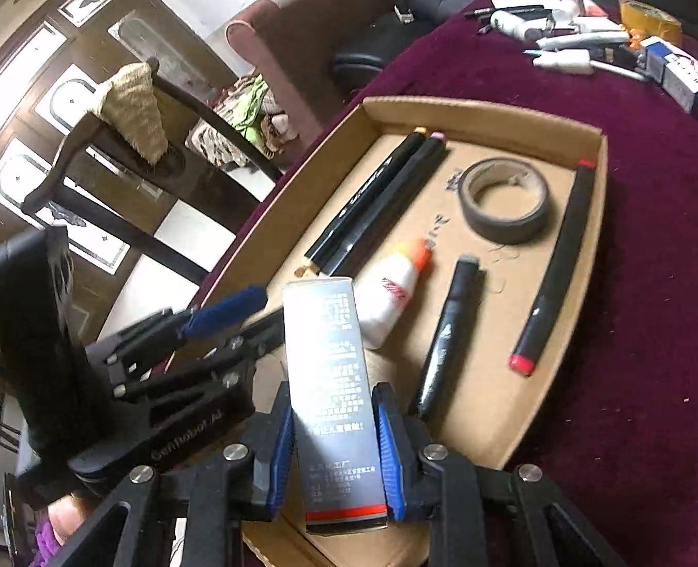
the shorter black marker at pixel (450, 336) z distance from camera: 5.9 inches.
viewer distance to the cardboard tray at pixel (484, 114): 7.4 inches.
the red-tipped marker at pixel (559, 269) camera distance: 5.5 inches.
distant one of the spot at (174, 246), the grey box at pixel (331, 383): The spot at (174, 246).
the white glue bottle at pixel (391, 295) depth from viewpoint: 6.3 inches.
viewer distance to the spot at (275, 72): 41.2 inches.
